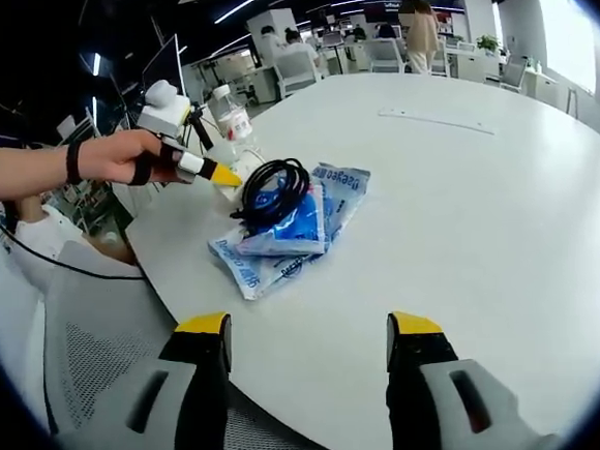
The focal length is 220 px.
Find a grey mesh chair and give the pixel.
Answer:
[107,359]

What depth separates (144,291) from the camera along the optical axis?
0.278 m

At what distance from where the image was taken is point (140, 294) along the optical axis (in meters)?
0.265

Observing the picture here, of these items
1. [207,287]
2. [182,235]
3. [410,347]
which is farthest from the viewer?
[182,235]

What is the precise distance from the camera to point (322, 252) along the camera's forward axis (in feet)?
0.734

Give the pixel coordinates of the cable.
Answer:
[272, 188]

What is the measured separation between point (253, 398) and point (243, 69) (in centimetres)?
533.9

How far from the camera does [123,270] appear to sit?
27.9cm

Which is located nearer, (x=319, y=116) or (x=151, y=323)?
(x=151, y=323)

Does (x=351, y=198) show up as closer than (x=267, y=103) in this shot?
Yes

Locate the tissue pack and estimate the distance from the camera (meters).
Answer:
[282, 235], 0.230 meters

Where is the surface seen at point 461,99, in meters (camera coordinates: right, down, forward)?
(0.493, -0.376, 0.444)

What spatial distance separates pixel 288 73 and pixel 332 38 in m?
1.520

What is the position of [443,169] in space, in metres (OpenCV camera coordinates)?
(0.220, -0.084, 0.275)

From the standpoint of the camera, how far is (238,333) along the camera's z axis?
19.8 centimetres

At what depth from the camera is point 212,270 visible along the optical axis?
26.7cm

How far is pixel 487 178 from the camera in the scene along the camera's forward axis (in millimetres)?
233

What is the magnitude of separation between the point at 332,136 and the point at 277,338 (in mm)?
397

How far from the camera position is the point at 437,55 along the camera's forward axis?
168.1cm

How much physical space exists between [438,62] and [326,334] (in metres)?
3.154
